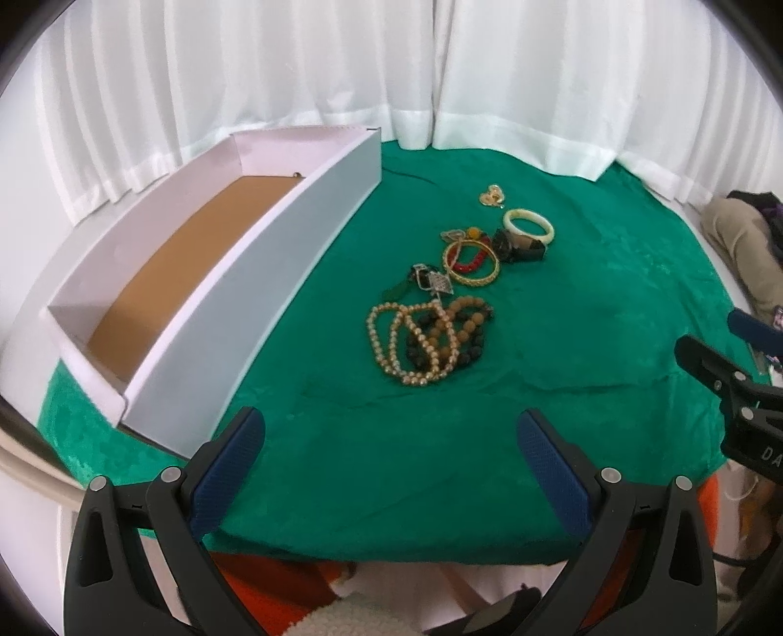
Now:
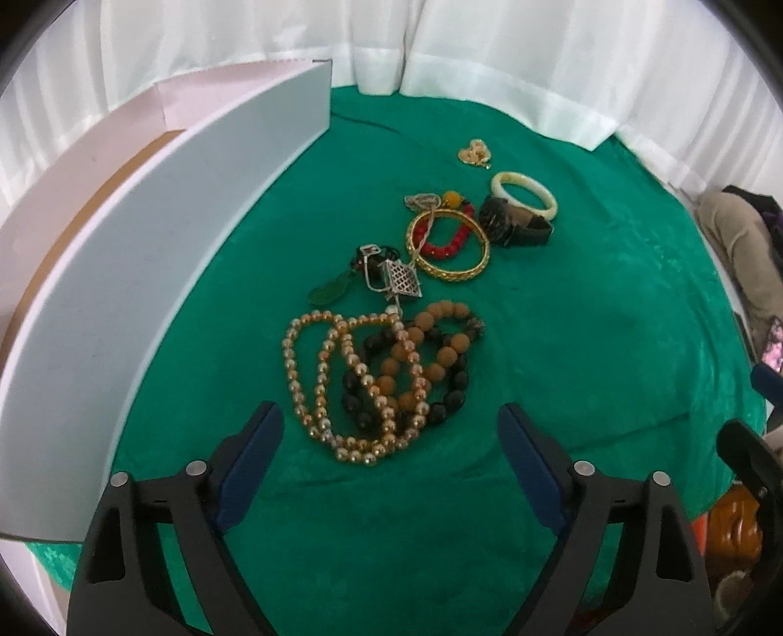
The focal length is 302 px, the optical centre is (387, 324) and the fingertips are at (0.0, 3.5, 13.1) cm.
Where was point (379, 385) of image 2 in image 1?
[428, 341]
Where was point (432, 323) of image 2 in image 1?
[460, 308]
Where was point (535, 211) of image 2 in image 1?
[534, 237]
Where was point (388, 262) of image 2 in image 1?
[431, 273]
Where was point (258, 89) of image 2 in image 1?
[333, 159]
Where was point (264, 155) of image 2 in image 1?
[341, 204]
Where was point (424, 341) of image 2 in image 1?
[455, 318]
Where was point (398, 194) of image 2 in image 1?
[436, 231]
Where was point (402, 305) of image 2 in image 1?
[441, 298]
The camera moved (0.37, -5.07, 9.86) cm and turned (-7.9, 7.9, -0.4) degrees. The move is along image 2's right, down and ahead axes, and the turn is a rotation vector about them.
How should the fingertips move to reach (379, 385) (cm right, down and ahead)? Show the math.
Match in image 1: (428, 341)
Lens distortion: small
With the camera's turn undone = (428, 341) rotated by (7.9, -7.9, 0.4) degrees = (386, 299)
Disparity in y = 299 − 385 = -86 px
Pixels from centre = 299 − 324 = -25 px
Depth = (focal length × move down − pixels from centre × move ahead) / disparity = (302 × (-5.07) − (-25) × 9.86) / (-86) = (-1531.14 − (-246.5)) / (-86) = -1284.64 / (-86) = 14.9 cm
Right of the camera = (x − centre x) × depth / focal length = (379 − 387) × 14.9 / 302 = -0.4 cm
Down from the camera = (y − centre y) × depth / focal length = (385 − 324) × 14.9 / 302 = 3.0 cm
From the fingertips = (right, down, depth) − fingertips = (-0.4, 3.0, 14.9) − (0.0, 3.5, 13.1) = (-0.4, -0.5, 1.8) cm
Is that point where the fingertips would close? no
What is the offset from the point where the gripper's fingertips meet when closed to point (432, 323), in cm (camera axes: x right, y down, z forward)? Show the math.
Match in image 1: (460, 308)
Lens distortion: small
With the camera's turn undone = (460, 308) rotated by (7.9, -7.9, 0.4) degrees = (418, 267)
Disparity in y = 267 − 323 = -56 px
Pixels from centre = 267 − 324 = -57 px
Depth = (focal length × move down − pixels from centre × move ahead) / disparity = (302 × (-5.07) − (-57) × 9.86) / (-56) = (-1531.14 − (-562.02)) / (-56) = -969.12 / (-56) = 17.3 cm
Right of the camera = (x − centre x) × depth / focal length = (432 − 387) × 17.3 / 302 = 2.6 cm
Down from the camera = (y − centre y) × depth / focal length = (323 − 324) × 17.3 / 302 = -0.1 cm
From the fingertips = (right, down, depth) − fingertips = (2.6, -0.1, 17.3) − (0.0, 3.5, 13.1) = (2.6, -3.6, 4.2) cm
Is that point where the fingertips would close? no
